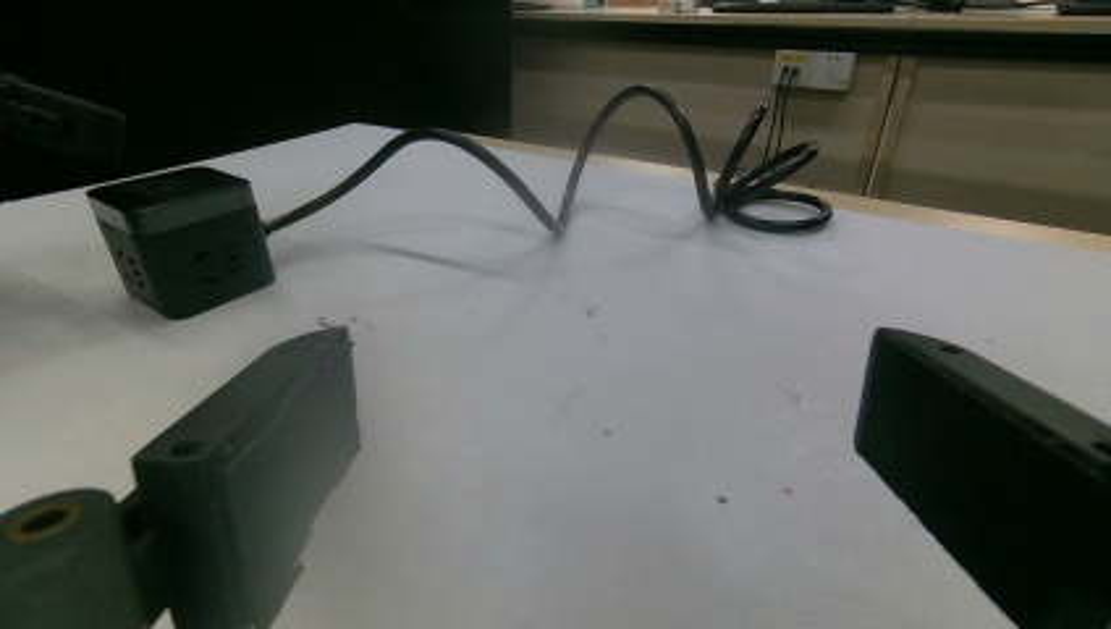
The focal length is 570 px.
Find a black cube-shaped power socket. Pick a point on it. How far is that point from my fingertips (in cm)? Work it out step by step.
Where the fingertips would meet: at (599, 347), depth ~ 11.2 cm
Black cube-shaped power socket: at (184, 242), depth ~ 26.9 cm
Forward = object depth - fingertip depth = 26.9 - 11.2 = 15.7 cm
Right of the fingertips ~ -18.5 cm
Down from the fingertips ~ -4.1 cm
Total distance = sqrt(forward**2 + right**2 + down**2) = sqrt(15.7**2 + (-18.5)**2 + (-4.1)**2) = 24.6 cm
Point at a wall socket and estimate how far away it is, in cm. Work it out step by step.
Position in the image: (816, 64)
Edge pixels: (775, 67), (851, 73)
Size in the image = sqrt((851 - 775)**2 + (73 - 67)**2) = 76 px
True size ~ 16.6 cm
Distance = focal length * true size / size in the image = 570 * 16.6 / 76 = 124.5 cm
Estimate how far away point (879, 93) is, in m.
1.283
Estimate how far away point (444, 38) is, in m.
1.195
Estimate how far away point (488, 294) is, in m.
0.298
